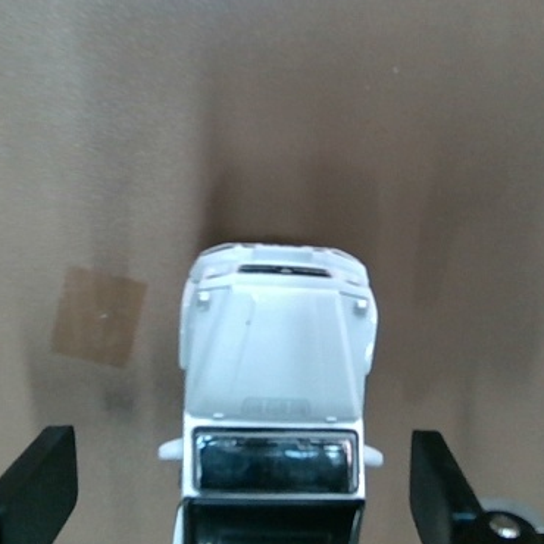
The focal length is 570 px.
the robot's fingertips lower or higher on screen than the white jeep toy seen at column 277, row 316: lower
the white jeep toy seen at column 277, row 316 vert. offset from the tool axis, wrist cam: up: 0.04 m
